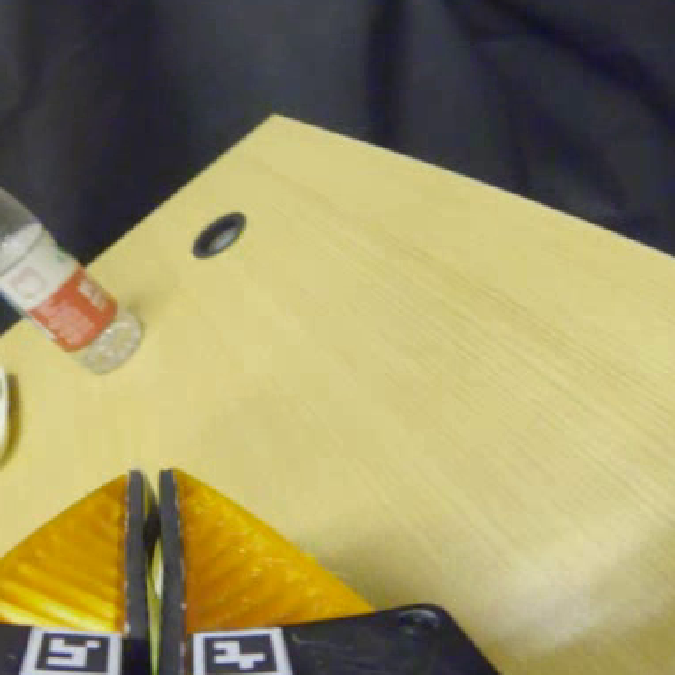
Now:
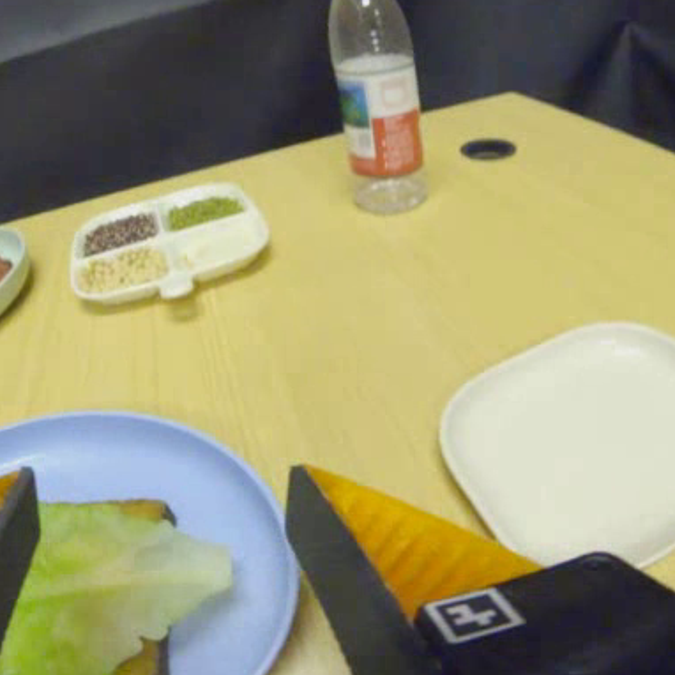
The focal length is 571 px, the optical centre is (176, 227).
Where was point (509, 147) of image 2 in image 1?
[241, 221]
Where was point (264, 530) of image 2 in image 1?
out of view
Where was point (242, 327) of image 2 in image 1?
out of view
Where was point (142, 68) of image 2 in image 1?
out of view
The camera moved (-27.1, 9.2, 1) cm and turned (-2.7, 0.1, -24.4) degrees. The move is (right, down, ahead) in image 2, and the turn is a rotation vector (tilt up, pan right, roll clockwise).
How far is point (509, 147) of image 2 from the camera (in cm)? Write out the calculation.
Match in image 1: (241, 221)
Lens distortion: too large to triangulate
Depth by eye ≈ 51.8 cm
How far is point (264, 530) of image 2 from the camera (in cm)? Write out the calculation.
Match in image 1: out of view, so can't triangulate
Depth by eye ≈ 19.1 cm
